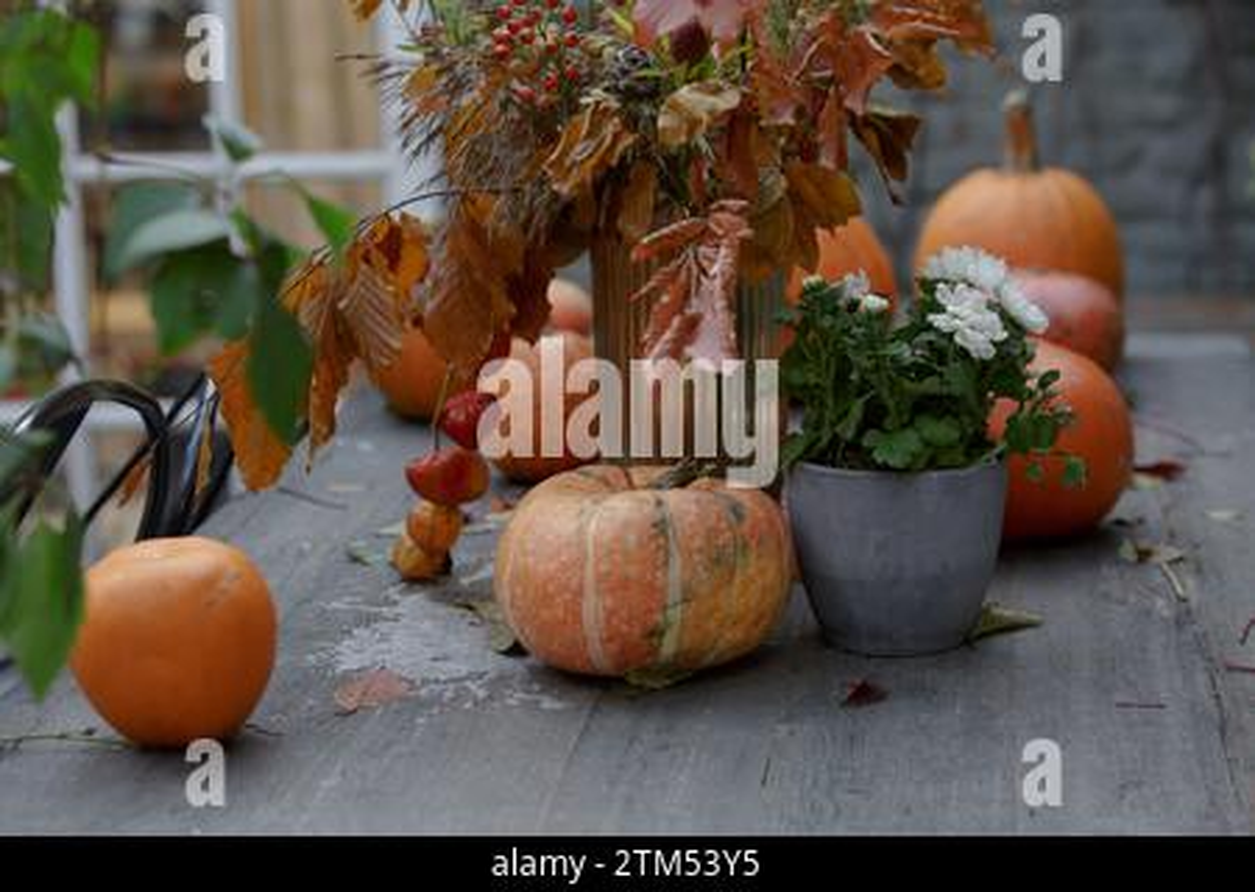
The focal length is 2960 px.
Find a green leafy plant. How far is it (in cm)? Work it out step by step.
Location: (921, 372)
Opposite edges: (782, 377), (1058, 374)
Span in the image = √((1058 − 782)² + (377 − 374)²) = 276 px
Physical span ≈ 16.8 cm
Distance = focal length × physical span / span in the image = 2960 × 16.8 / 276 = 180.2 cm
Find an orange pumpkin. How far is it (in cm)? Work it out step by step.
Location: (642, 572)
Opposite edges: (497, 572), (790, 570)
Span in the image = √((790 − 497)² + (572 − 570)²) = 293 px
Physical span ≈ 17.4 cm
Distance = focal length × physical span / span in the image = 2960 × 17.4 / 293 = 175.8 cm
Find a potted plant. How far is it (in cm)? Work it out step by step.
Location: (910, 450)
Opposite edges: (874, 653), (946, 252)
Span in the image = √((946 − 874)² + (653 − 252)²) = 407 px
Physical span ≈ 24.9 cm
Distance = focal length × physical span / span in the image = 2960 × 24.9 / 407 = 181.1 cm
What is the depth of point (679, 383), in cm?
189.6
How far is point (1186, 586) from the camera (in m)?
1.947
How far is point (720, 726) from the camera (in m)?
1.717
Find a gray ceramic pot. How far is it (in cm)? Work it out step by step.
Location: (896, 553)
Opposite edges: (799, 556), (997, 550)
Span in the image = √((997 − 799)² + (556 − 550)²) = 198 px
Physical span ≈ 12.1 cm
Distance = focal length × physical span / span in the image = 2960 × 12.1 / 198 = 180.9 cm
